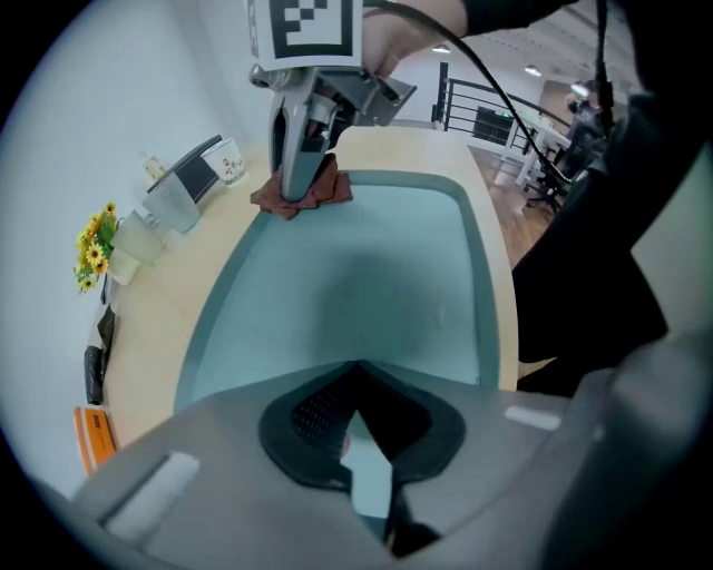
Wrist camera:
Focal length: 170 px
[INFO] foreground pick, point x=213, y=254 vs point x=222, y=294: point x=222, y=294
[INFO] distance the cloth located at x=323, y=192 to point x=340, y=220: 1.4 in
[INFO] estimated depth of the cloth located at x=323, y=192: 6.5 in
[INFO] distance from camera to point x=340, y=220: 6.9 in
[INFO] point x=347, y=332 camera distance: 4.7 in
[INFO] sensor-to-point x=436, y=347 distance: 4.2 in
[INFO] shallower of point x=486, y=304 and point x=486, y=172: point x=486, y=304
